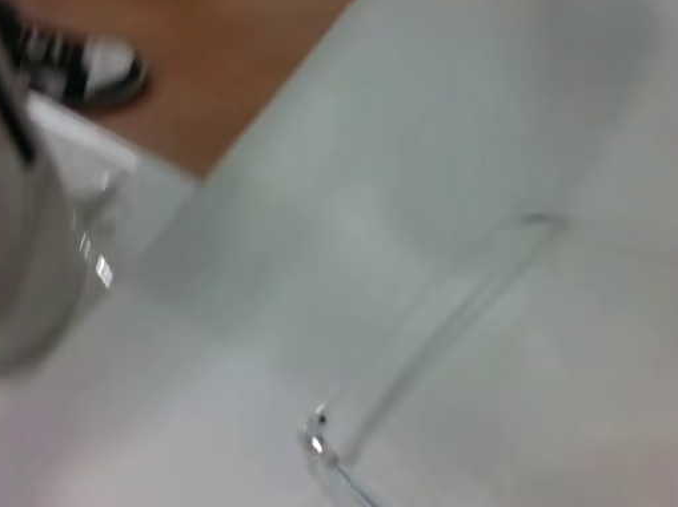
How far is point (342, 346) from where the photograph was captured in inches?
11.33

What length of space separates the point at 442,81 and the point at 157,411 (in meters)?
0.174

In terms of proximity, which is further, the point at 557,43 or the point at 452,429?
the point at 557,43

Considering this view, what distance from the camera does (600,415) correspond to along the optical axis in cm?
29.0

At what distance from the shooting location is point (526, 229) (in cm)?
31.3

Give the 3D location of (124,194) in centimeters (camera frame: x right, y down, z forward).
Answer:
(-8.6, -2.4, 33.0)

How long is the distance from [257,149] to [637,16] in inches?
7.15

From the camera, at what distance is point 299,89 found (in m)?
0.329

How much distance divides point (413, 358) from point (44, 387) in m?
0.129

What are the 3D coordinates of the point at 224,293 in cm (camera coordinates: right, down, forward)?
(-4.2, 1.5, 29.4)

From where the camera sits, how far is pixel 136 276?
0.978ft

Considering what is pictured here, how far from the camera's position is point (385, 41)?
0.340 metres

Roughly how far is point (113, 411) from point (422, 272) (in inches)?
4.75

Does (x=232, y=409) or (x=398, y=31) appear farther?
(x=398, y=31)

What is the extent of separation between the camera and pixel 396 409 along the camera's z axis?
28.1cm

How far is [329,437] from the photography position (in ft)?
0.901
